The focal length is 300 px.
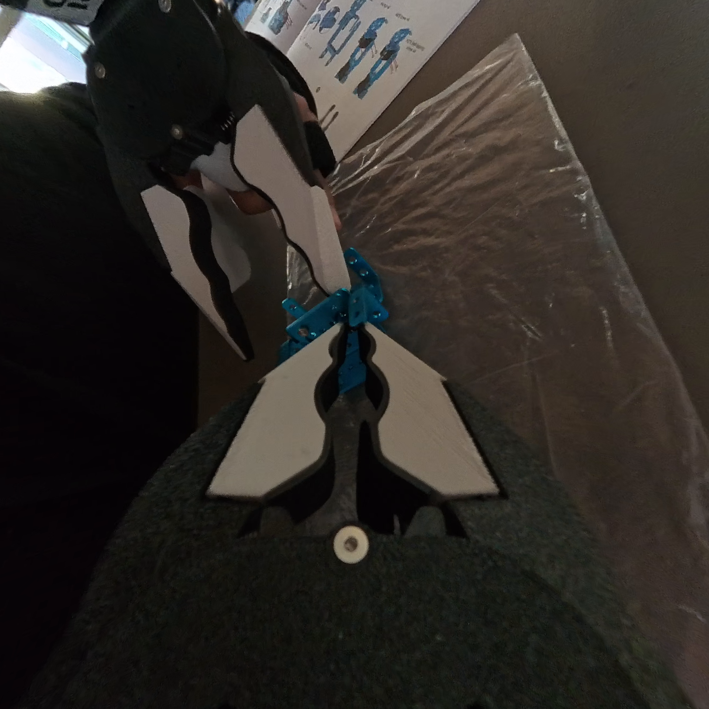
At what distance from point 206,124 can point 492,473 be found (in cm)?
18.2

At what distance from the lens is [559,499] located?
62 millimetres

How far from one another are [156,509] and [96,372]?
0.744 ft

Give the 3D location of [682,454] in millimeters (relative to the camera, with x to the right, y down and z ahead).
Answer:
(99, 30, 90)

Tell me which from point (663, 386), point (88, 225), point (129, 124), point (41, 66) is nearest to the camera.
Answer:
point (663, 386)

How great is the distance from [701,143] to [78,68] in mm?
3948

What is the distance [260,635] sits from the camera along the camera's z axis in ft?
0.137

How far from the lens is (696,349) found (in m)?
0.094

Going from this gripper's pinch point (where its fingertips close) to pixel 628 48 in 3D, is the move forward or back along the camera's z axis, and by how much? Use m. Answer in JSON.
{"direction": "back", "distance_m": 0.025}

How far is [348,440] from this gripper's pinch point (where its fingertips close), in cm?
6.2

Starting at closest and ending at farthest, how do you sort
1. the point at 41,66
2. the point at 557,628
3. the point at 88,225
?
the point at 557,628 < the point at 88,225 < the point at 41,66

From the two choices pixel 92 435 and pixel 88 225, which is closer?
pixel 92 435

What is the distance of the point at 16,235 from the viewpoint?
21.0 cm

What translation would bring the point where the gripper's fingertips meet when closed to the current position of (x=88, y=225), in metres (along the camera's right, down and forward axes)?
(-0.218, -0.091, 0.093)

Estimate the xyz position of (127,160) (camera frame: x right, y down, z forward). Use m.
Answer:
(-0.114, -0.098, 0.150)

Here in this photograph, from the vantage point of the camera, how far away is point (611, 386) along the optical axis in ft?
0.339

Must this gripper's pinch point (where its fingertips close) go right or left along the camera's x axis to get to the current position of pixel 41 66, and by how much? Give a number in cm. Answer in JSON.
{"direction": "left", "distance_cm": 232.5}

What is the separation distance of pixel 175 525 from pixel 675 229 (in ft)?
0.565

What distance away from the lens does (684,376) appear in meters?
0.094

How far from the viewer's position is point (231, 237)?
30.0 cm

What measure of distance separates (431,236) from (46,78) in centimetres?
370.0

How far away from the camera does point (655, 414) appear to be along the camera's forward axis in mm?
95

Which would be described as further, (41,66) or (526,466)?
(41,66)

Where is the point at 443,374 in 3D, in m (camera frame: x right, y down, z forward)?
(0.042, 0.009, 0.139)

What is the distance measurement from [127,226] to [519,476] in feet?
1.147

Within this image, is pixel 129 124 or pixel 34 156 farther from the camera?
pixel 34 156

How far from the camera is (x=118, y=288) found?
253 millimetres
